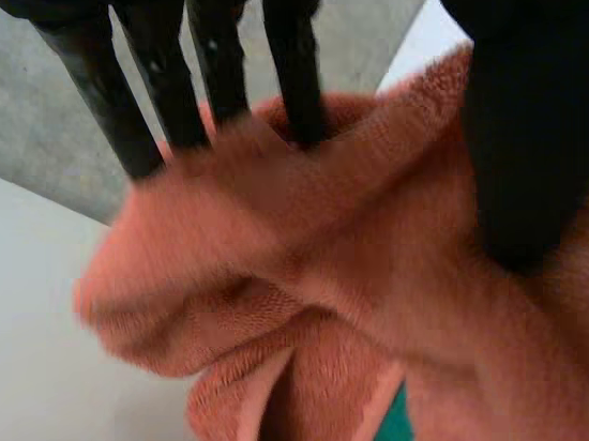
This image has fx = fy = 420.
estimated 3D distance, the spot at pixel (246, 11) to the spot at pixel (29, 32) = 22.5 centimetres
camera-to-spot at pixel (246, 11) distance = 46.0 centimetres
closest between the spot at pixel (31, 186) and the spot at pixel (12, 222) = The spot at pixel (12, 222)
